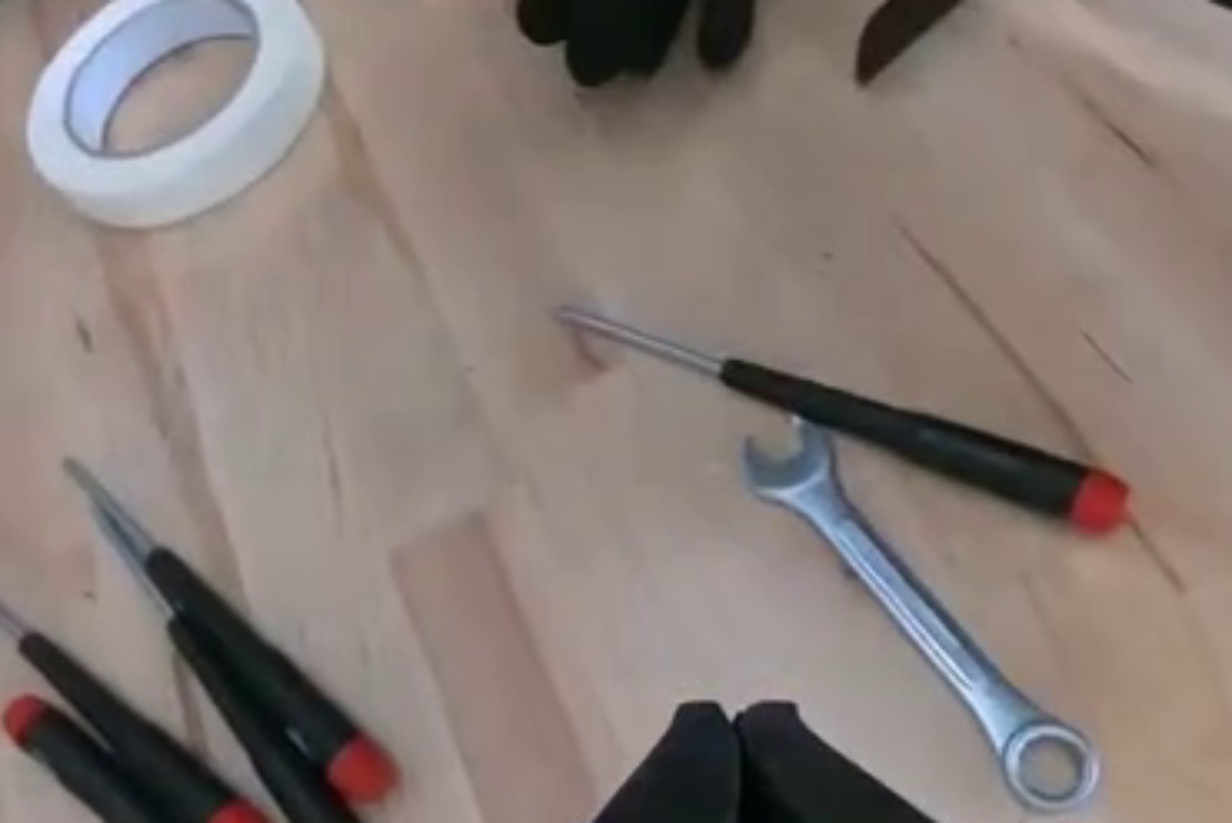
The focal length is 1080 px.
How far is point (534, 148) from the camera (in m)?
0.361
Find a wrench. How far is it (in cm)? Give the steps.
Pixel: (794, 481)
Edges: (785, 457), (1084, 806)
Size in the image = √((1084 − 785)² + (806 − 457)²) = 460 px
True size ≈ 11.3 cm
Depth = focal length × true size / size in the image = 1080 × 11.3 / 460 = 26.5 cm
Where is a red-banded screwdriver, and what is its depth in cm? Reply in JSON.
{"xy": [304, 744], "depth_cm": 28.0}
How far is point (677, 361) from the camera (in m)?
0.313
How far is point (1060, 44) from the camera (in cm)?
32.6
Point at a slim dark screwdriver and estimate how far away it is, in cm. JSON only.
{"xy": [44, 731], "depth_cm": 29.9}
